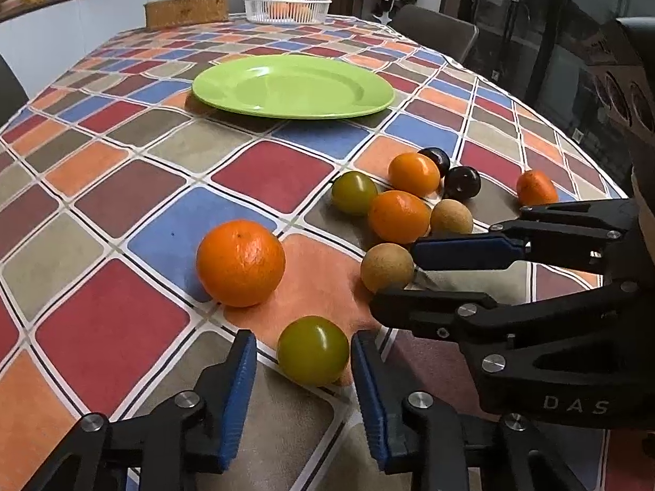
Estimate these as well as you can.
- What's the grasp width for the large orange at [240, 265]? Use centimeters. Round it.
- Around 4 cm
- Tell me how far into the scene the green fruit at [311, 346] sits, measured from the camera. Use centimeters. Round it.
- Around 12 cm
- If I'm looking through this camera, how far away is the large orange at [240, 265]? Use centimeters. Round it.
- Around 13 cm
- need distance the white basket at [260, 8] to the large orange at [240, 265]
Use centimeters. Round it.
- Around 91 cm
